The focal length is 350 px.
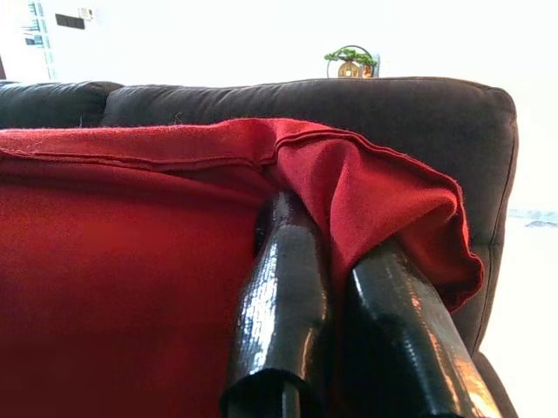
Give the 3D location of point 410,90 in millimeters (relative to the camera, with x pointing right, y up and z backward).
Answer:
(171, 152, -461)

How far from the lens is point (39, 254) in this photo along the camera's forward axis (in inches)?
3.50

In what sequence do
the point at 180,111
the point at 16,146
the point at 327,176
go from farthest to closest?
the point at 180,111 > the point at 16,146 > the point at 327,176

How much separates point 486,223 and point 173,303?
0.47 m

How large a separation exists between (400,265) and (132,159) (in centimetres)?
7.8

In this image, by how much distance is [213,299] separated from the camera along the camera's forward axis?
86 mm

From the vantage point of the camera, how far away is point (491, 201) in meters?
0.45

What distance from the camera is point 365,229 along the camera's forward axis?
6.6cm

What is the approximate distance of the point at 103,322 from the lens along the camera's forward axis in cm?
8.3

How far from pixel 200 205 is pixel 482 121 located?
449 millimetres

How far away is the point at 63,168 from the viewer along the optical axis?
0.320 feet

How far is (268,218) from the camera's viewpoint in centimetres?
8.9

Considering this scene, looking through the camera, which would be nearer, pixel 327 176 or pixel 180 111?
pixel 327 176

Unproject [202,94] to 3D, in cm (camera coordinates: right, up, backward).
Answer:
(-12.3, 17.9, -56.6)

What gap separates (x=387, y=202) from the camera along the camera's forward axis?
7.0 cm

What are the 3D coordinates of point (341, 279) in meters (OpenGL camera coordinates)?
(0.011, -0.013, -0.063)

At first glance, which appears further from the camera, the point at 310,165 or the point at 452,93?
the point at 452,93

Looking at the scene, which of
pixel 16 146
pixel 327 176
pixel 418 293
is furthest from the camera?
pixel 16 146

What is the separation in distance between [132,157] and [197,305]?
4.7 centimetres

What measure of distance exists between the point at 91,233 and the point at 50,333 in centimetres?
2.5

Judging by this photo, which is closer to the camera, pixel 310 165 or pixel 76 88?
pixel 310 165

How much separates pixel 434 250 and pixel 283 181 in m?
0.04

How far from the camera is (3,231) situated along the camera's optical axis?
9.2 centimetres
